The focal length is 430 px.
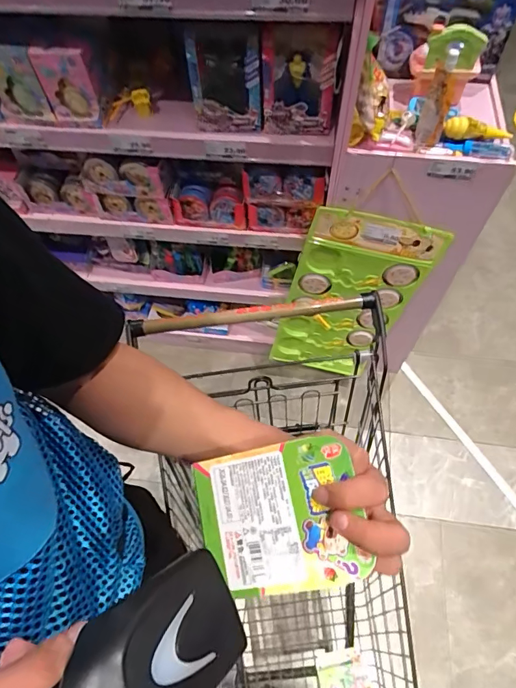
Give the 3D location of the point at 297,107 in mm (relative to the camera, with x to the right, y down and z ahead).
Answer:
(79, -469, 855)

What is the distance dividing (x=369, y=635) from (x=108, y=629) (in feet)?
2.932

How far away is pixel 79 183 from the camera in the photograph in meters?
1.102

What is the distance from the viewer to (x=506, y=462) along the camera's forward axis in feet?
4.763

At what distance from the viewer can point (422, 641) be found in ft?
4.056

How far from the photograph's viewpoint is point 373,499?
286 millimetres

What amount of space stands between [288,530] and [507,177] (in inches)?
34.21

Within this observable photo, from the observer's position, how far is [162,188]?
1062 millimetres

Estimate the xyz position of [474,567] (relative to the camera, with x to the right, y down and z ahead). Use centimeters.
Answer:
(66.3, 68.2, 131.7)

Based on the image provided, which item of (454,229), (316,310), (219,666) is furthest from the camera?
(454,229)

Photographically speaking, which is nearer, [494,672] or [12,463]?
[12,463]

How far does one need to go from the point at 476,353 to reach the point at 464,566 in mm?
751

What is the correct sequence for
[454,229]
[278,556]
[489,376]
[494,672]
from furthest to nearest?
[489,376], [494,672], [454,229], [278,556]

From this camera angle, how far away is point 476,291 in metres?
1.772

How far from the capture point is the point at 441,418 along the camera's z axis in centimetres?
152.9

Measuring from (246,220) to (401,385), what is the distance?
0.876 meters

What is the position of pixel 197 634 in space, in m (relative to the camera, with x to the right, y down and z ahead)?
(-0.033, 0.159, 0.236)

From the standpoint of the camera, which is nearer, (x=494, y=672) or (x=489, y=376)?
(x=494, y=672)

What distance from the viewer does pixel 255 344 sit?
5.287 ft

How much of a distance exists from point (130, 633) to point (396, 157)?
0.901m

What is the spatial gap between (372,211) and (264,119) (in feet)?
1.015

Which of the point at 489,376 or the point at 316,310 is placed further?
the point at 489,376

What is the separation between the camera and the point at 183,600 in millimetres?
242
